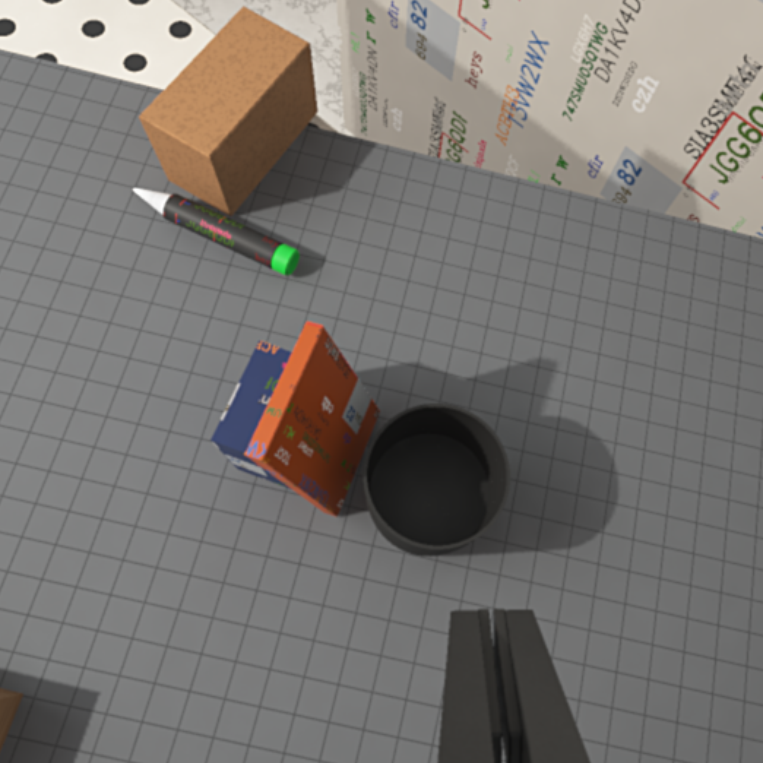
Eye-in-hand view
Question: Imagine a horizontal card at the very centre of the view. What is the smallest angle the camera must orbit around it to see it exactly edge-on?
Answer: 72°.

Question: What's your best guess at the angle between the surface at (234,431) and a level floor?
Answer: 0°.

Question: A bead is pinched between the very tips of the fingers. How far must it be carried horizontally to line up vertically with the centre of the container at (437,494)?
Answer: 0.06 metres.

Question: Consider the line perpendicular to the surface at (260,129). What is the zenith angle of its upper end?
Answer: 90°.

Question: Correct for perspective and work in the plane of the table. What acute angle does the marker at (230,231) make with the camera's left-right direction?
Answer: 26°.

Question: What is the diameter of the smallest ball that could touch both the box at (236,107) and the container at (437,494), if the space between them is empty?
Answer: 0.16 metres.

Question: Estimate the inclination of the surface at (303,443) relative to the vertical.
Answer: 15°.

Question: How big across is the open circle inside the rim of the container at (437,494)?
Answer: 0.06 metres.

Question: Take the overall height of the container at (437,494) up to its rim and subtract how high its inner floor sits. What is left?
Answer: 0.05 metres.

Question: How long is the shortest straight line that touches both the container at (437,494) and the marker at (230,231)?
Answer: 0.11 metres.

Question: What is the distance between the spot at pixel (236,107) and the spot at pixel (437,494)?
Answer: 0.22 metres.

